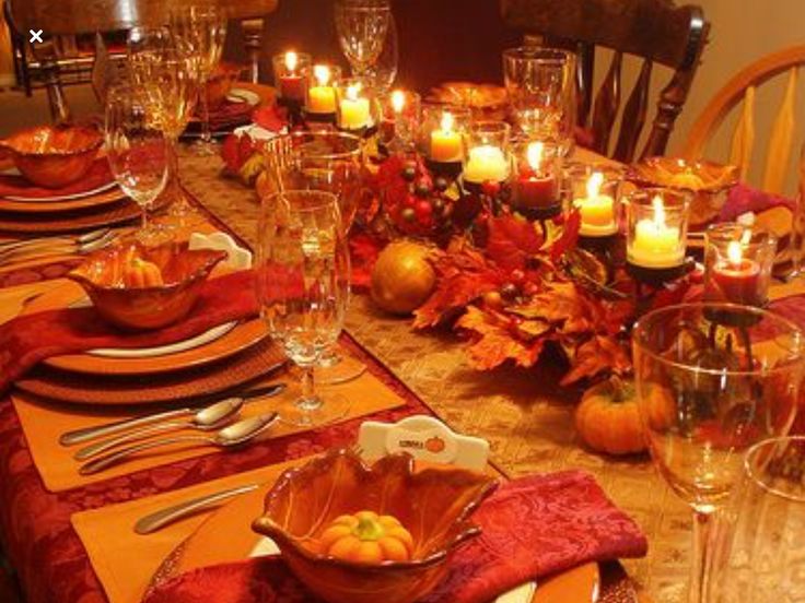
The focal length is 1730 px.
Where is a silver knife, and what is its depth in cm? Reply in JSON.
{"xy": [155, 418], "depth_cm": 137.5}
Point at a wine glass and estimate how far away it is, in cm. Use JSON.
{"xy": [330, 177], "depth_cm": 163.3}
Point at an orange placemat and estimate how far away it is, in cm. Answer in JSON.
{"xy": [73, 418], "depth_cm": 139.6}
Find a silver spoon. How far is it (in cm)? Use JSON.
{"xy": [217, 439], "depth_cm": 134.8}
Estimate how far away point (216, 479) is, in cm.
130.9
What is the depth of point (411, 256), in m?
1.594
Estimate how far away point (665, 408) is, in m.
1.108
